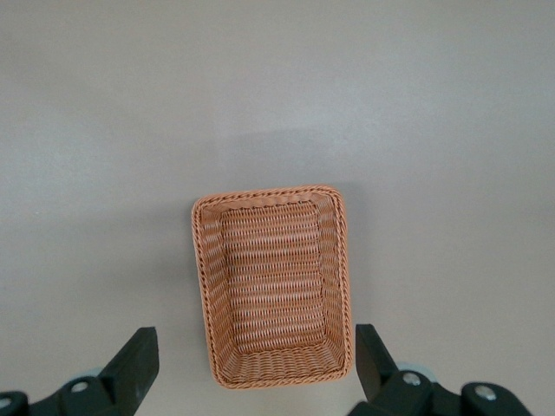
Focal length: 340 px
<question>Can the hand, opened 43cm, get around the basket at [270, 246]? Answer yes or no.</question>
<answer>yes</answer>
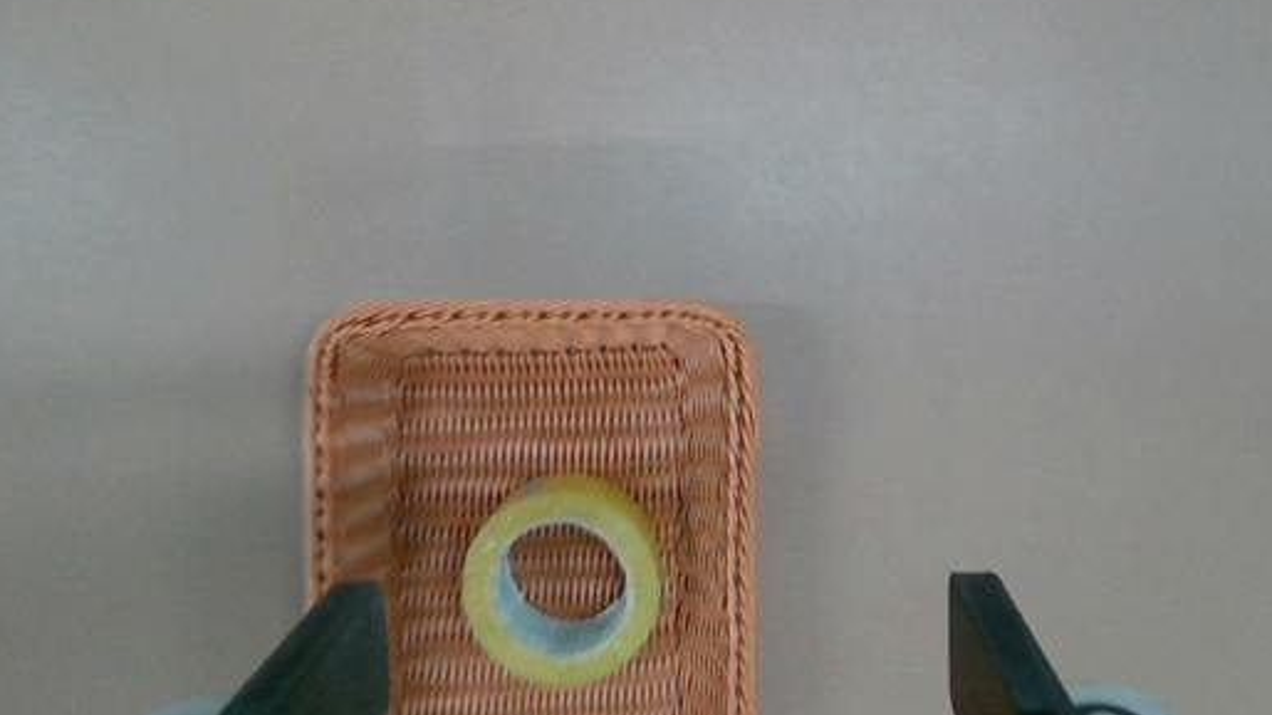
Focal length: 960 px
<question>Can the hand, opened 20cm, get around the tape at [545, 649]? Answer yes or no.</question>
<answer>yes</answer>
